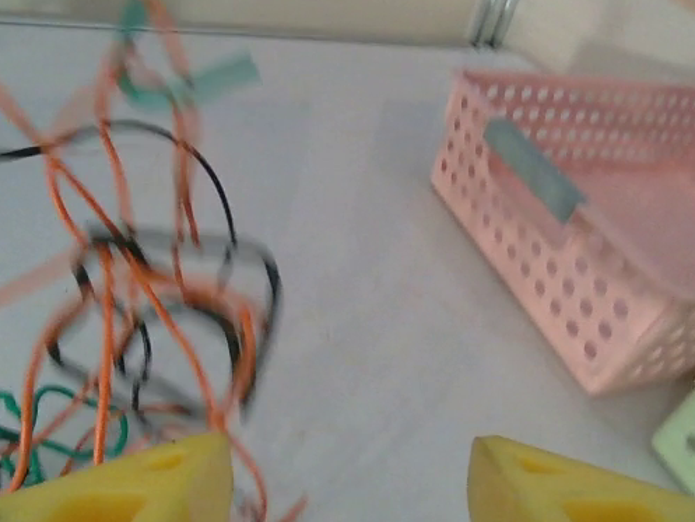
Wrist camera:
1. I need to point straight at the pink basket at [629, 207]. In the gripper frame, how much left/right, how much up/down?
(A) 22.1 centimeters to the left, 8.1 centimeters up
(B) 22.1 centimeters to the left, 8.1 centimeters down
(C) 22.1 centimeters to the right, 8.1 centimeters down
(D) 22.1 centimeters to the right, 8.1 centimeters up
C
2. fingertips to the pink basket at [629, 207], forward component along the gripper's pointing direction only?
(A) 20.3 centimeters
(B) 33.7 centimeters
B
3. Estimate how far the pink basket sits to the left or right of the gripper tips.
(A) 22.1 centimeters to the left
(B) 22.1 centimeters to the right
B
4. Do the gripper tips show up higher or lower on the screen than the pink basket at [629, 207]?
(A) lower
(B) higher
A
